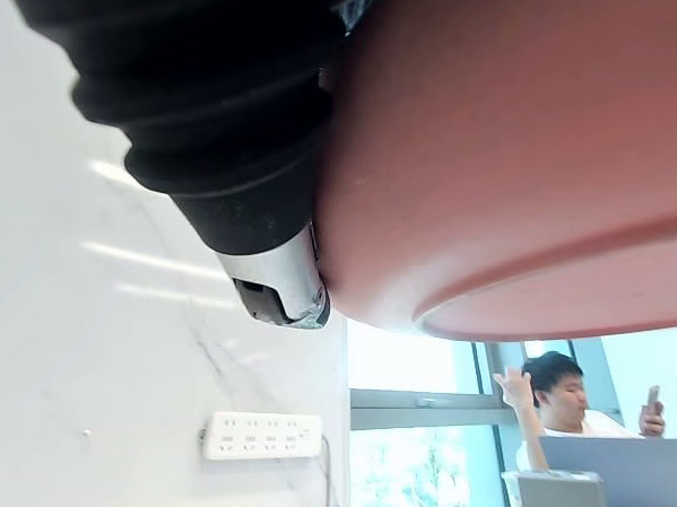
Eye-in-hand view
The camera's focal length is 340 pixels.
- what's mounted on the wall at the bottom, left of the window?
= It's a power strip with several outlets.
- Quick one: depth of pixel (x=249, y=426) (centimetres)?
= 56.0
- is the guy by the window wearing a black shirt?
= No, his shirt is white
- Guess how far pixel (x=382, y=153) is from the lens. [centimetres]
= 6.6
- which is deeper pixel (x=385, y=291) or the pink cup at (x=510, y=146)
= pixel (x=385, y=291)
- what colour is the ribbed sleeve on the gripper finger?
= Black
